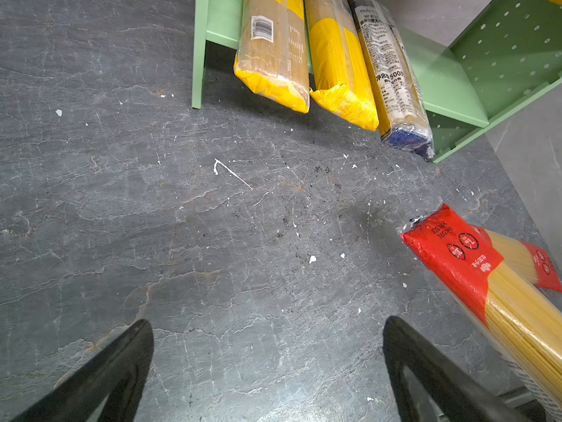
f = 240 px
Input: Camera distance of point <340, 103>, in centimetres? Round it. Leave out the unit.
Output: 26
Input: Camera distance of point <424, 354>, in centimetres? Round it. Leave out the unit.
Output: 8
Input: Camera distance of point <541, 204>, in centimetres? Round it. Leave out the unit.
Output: 63
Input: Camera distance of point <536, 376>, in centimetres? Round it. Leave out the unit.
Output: 23
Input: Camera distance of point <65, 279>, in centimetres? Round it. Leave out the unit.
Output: 23
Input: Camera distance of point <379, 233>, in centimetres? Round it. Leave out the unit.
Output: 40
